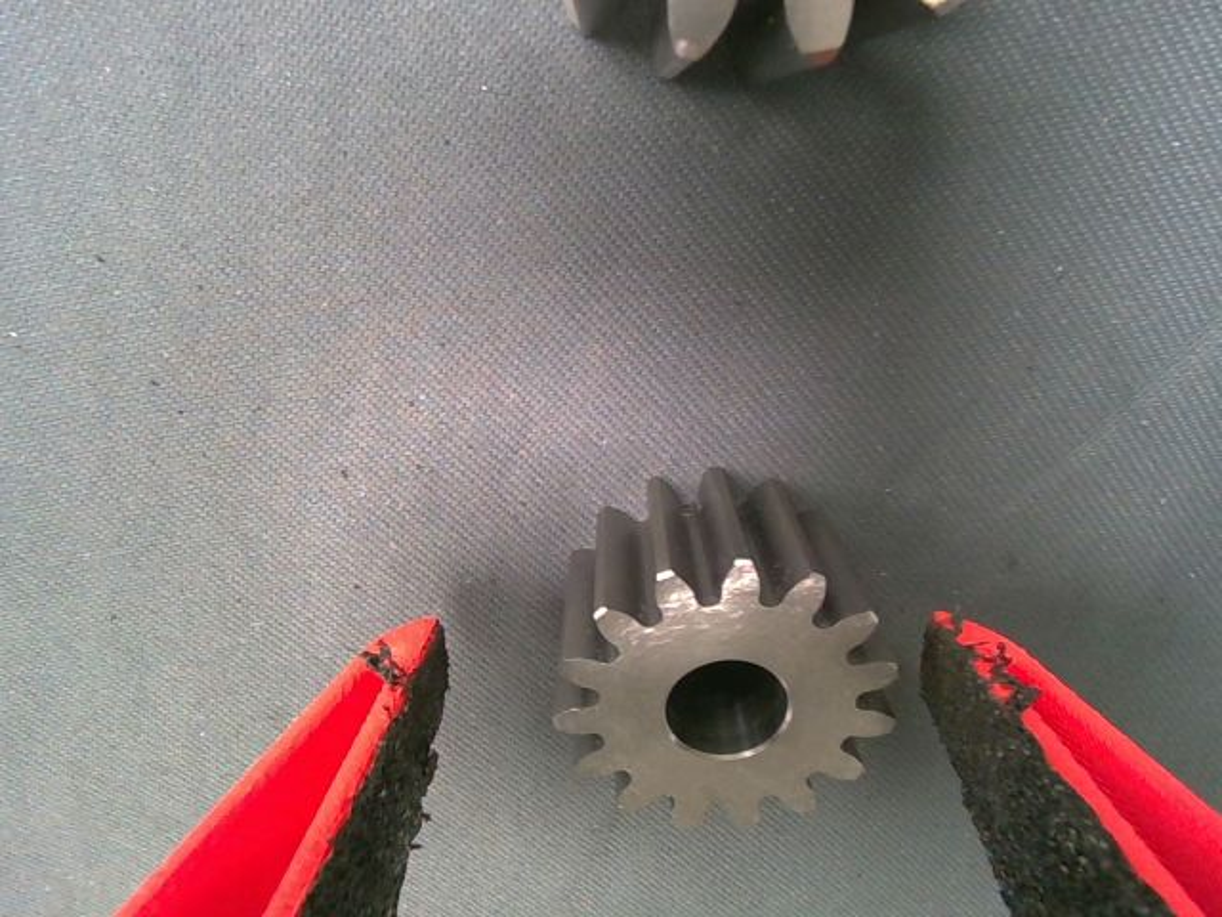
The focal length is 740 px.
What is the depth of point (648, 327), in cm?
9.7
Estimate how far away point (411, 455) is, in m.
0.104
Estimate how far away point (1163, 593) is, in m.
0.114
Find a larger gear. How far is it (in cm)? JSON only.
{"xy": [753, 707], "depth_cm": 9.8}
